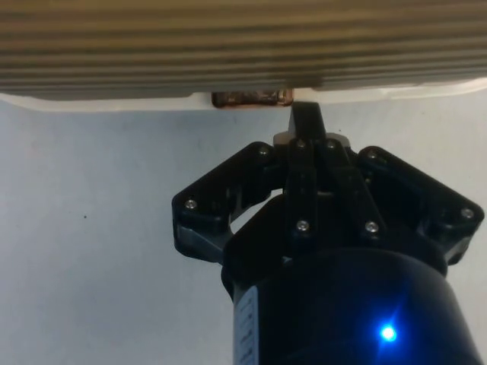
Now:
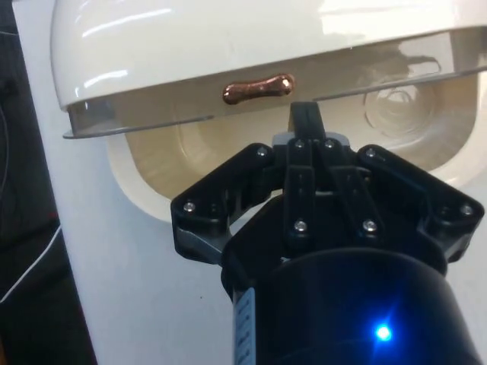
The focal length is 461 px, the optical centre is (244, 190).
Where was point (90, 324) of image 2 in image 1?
out of view
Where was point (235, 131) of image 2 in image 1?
out of view
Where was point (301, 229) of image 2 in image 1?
moved
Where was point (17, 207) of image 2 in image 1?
out of view
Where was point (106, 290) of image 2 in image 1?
out of view
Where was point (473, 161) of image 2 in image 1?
out of view
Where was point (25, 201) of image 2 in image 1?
out of view
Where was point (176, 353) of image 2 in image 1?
[49, 286]
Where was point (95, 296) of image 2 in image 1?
out of view
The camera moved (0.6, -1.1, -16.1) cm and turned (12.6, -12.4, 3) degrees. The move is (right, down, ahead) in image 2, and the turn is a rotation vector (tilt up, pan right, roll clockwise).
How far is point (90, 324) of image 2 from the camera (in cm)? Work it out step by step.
In image 1: out of view, so can't triangulate
Estimated depth ≈ 66.0 cm
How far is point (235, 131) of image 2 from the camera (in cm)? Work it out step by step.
In image 1: out of view, so can't triangulate
Estimated depth ≈ 53.9 cm
